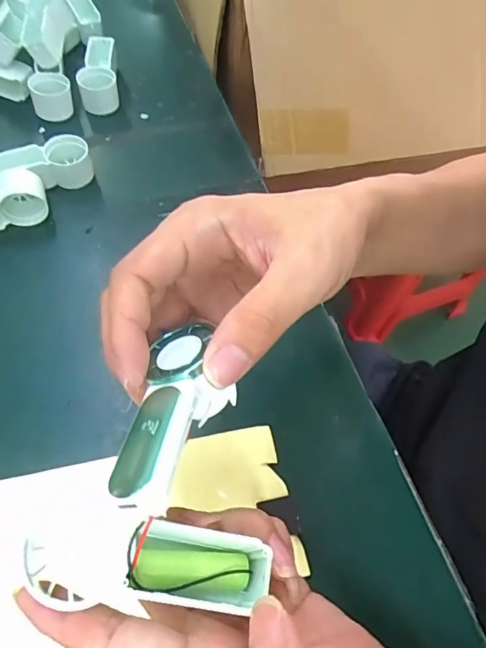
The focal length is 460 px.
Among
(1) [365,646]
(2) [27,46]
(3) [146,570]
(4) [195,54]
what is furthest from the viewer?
(4) [195,54]

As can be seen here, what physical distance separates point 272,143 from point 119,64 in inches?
8.88

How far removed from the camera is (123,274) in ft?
0.623

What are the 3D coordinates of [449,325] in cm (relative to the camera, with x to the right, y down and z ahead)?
(24.8, 0.1, 55.1)

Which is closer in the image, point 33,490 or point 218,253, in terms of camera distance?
point 218,253

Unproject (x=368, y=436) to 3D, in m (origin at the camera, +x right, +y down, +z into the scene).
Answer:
(0.097, 0.087, 0.355)

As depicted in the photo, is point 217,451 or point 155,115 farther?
point 155,115

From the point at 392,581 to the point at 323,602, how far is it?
11.0cm

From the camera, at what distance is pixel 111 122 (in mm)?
516

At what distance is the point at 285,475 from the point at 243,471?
0.102 feet

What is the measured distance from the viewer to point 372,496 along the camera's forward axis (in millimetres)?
330

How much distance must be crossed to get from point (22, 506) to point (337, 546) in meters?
0.215

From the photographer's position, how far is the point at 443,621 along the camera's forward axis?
11.68 inches

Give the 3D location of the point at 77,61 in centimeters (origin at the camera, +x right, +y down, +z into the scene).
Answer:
(-20.7, -32.8, 57.6)

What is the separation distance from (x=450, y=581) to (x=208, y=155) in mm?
433

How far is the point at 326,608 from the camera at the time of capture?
21.5 centimetres

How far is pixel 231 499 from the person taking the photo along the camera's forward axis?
1.028 feet

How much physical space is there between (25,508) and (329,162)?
43.7 cm

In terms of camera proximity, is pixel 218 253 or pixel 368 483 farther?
pixel 368 483

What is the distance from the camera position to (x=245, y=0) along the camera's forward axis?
1.714 ft

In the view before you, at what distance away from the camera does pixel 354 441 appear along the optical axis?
0.352m

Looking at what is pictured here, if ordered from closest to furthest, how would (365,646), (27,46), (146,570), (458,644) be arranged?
(146,570) → (365,646) → (458,644) → (27,46)

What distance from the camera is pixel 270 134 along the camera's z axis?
51.0cm
